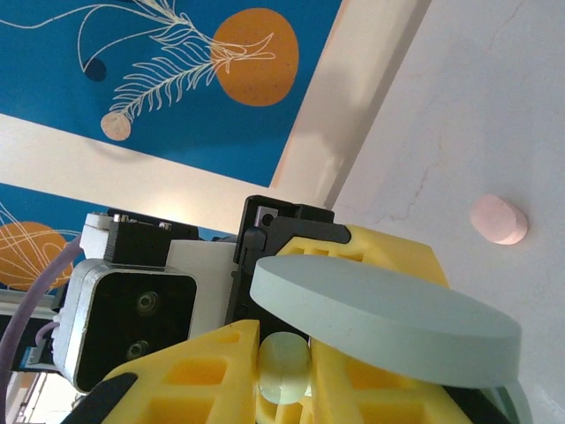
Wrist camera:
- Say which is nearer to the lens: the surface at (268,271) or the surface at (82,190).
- The surface at (268,271)
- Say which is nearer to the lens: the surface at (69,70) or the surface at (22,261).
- The surface at (69,70)
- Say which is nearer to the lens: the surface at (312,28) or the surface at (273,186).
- The surface at (312,28)
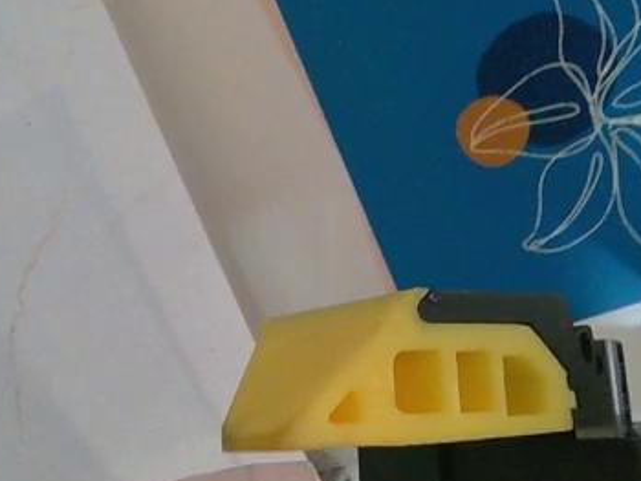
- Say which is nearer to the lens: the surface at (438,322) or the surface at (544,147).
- The surface at (438,322)
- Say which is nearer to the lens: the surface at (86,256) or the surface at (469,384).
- The surface at (469,384)
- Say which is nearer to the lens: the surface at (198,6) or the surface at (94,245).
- The surface at (94,245)
